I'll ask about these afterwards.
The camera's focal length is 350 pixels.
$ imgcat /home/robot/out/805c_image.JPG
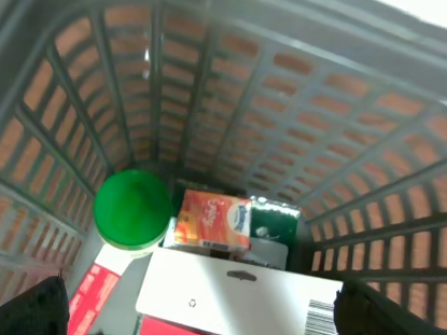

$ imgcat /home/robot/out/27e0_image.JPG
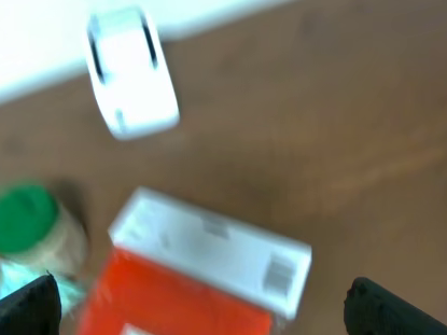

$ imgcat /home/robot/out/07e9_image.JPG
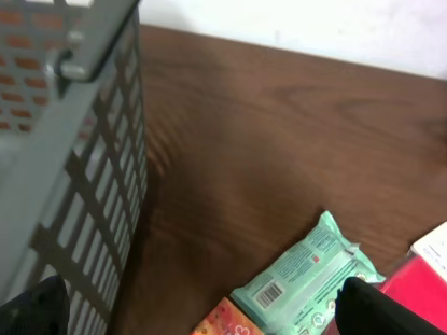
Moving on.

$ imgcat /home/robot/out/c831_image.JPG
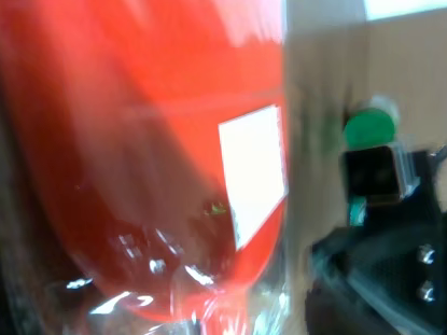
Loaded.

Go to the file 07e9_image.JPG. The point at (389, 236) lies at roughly 15.7 inches from the camera.
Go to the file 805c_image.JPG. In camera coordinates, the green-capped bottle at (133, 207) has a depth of 11.1 inches.
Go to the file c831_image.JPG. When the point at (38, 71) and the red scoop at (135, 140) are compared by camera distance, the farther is the red scoop at (135, 140).
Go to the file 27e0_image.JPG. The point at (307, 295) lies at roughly 13.3 inches from the camera.
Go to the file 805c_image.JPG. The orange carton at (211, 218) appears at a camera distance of 13.3 inches.
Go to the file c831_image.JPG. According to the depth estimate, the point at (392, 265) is 8.5 inches from the camera.
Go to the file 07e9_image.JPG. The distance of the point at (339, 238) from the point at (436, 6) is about 13.5 inches.
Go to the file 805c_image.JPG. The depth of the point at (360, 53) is 7.9 inches.
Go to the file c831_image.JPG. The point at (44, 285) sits 3.8 inches from the camera.
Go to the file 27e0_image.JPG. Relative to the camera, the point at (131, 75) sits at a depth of 16.2 inches.
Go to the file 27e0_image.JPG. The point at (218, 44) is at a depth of 23.1 inches.
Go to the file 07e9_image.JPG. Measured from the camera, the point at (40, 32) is 12.0 inches away.
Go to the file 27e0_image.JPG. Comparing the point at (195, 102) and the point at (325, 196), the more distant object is the point at (195, 102).
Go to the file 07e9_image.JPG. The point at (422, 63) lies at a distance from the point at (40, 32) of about 20.7 inches.
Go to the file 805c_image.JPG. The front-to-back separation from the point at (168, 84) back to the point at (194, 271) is 2.2 inches.
